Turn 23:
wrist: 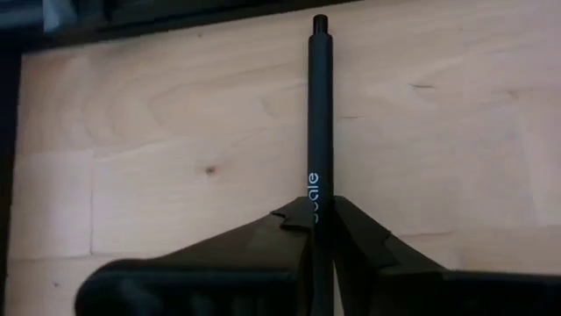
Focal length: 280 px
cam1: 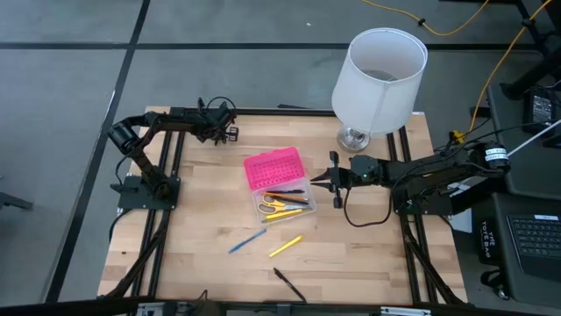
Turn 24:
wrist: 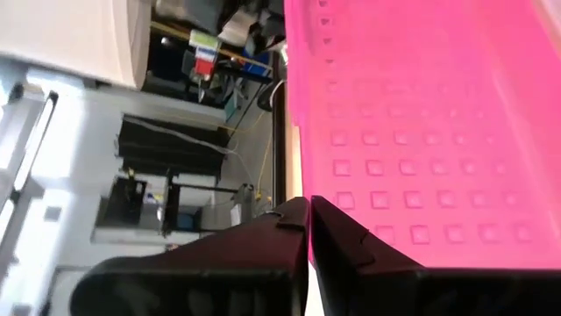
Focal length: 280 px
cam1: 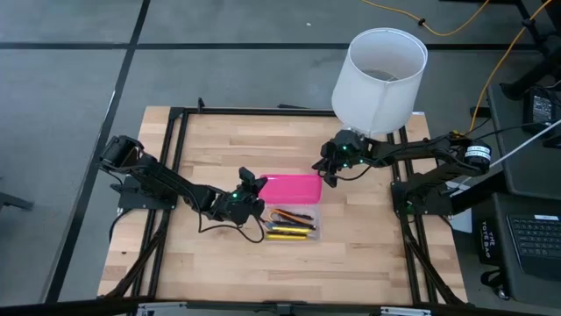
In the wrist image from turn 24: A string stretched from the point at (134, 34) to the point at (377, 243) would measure three hundred seventy-eight millimetres.
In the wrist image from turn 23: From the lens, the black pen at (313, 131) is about ninety-seven millimetres away.
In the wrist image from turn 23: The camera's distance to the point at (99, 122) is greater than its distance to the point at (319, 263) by twenty-two millimetres.
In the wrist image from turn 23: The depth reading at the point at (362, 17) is one hundred four millimetres.
